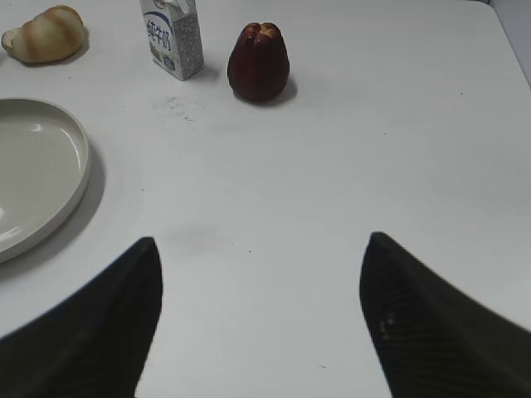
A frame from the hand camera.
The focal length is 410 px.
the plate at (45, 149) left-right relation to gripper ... Left.
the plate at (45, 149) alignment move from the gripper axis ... Left by 229 mm / down by 76 mm.
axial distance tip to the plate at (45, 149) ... 325 mm.
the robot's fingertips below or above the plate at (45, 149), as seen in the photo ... Below.
